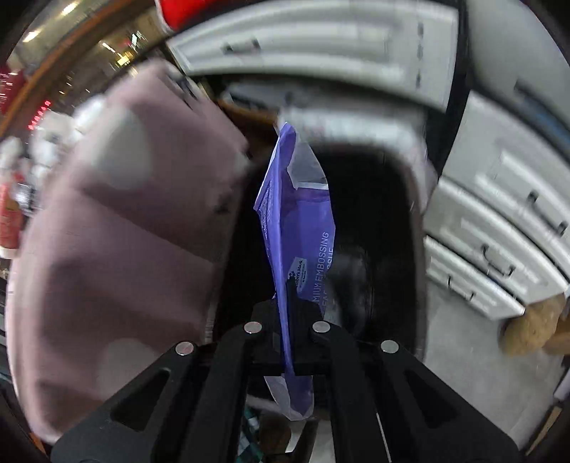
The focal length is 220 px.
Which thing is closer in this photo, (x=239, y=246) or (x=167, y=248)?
(x=167, y=248)

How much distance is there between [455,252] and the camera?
1.319 ft

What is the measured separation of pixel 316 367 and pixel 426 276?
145 mm

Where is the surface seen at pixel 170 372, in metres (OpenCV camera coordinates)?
(-0.036, 0.045, 0.052)

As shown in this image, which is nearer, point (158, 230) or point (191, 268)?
point (158, 230)

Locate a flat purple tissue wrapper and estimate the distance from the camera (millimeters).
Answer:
[299, 228], 116 millimeters

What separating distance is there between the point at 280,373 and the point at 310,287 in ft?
0.195

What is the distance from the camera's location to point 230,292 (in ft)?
0.750

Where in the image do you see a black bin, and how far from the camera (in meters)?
[370,228], 0.347 meters

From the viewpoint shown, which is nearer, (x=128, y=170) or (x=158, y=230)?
(x=128, y=170)

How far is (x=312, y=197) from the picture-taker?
0.396ft

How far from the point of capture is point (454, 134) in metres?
0.233

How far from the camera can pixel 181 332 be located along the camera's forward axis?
0.540 feet

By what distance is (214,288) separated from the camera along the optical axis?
0.678 ft

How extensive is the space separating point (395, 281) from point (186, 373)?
9.47 inches

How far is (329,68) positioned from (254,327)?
1.196 ft

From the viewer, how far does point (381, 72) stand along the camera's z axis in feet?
0.742

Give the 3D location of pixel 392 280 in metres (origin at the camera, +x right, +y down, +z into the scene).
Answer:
(0.133, 0.062, 0.248)

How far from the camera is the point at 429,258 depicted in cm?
47.3
